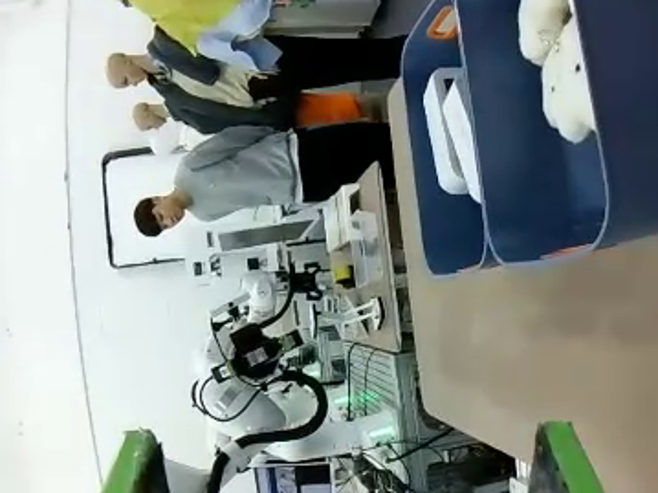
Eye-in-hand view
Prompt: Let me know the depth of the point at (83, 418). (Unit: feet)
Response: 16.2

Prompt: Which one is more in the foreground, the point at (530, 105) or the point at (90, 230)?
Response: point at (530, 105)

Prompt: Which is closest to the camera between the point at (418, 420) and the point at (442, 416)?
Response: point at (442, 416)

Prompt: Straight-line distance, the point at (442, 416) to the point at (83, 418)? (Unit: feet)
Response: 15.0

